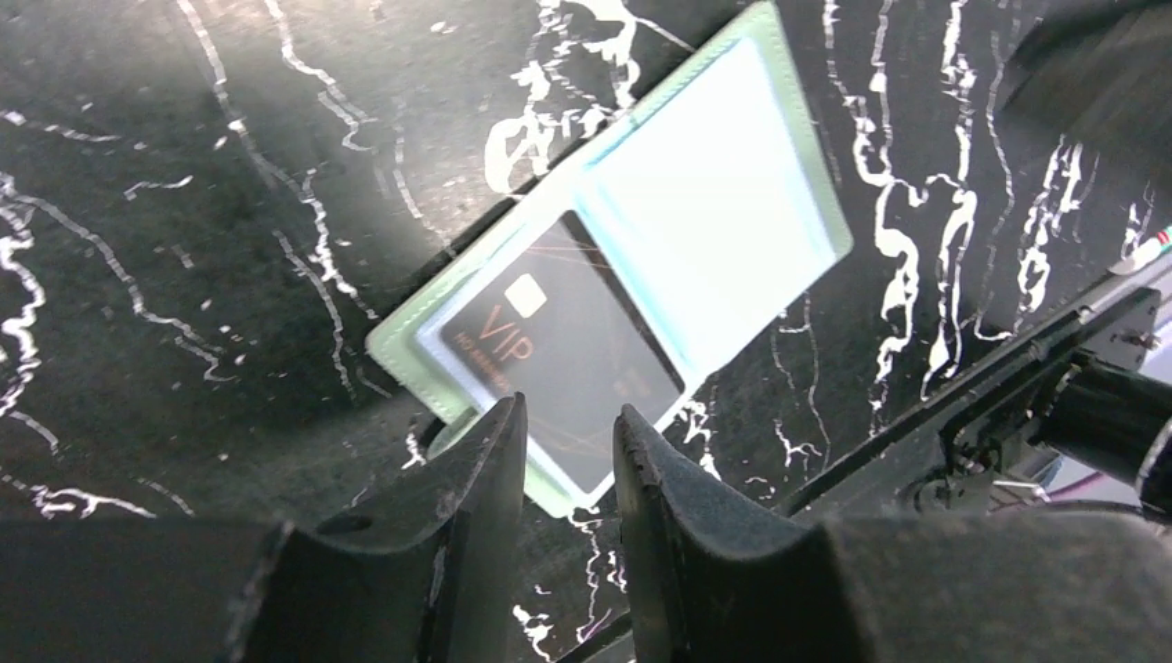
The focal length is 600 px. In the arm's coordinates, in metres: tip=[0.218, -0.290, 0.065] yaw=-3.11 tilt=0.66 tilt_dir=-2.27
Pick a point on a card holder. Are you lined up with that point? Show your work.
Card holder: pixel (697, 189)
Going straight down, the gripper lands at: (508, 351)
Error right in the picture: about 0.064 m
Error up in the picture: about 0.044 m
Picture right, in the arm's axes = (cos(yaw), sin(yaw)) = (cos(-3.11), sin(-3.11)) = (-1.000, -0.032)
Picture up, in the arm's axes = (-sin(yaw), cos(yaw)) = (0.032, -1.000)
Move = error right * picture right + error up * picture up = 0.064 * (-1.000, -0.032) + 0.044 * (0.032, -1.000) = (-0.063, -0.046) m
Goal = tip + move = (0.218, -0.290) + (-0.063, -0.046) = (0.155, -0.336) m
Length of the move = sqrt((-0.063)^2 + (-0.046)^2) = 0.078 m
Lined up (within 0.02 m)? 0.078 >= 0.02, so no
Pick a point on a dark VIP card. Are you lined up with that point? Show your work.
Dark VIP card: pixel (550, 339)
Going straight down, the gripper lands at: (508, 351)
Error right in the picture: about 0.014 m
Error up in the picture: about 0.002 m
Picture right, in the arm's axes = (cos(yaw), sin(yaw)) = (cos(-3.11), sin(-3.11)) = (-1.000, -0.032)
Picture up, in the arm's axes = (-sin(yaw), cos(yaw)) = (0.032, -1.000)
Move = error right * picture right + error up * picture up = 0.014 * (-1.000, -0.032) + 0.002 * (0.032, -1.000) = (-0.014, -0.002) m
Goal = tip + move = (0.218, -0.290) + (-0.014, -0.002) = (0.204, -0.292) m
Length of the move = sqrt((-0.014)^2 + (-0.002)^2) = 0.014 m
Lined up (within 0.02 m)? 0.014 < 0.02, so yes
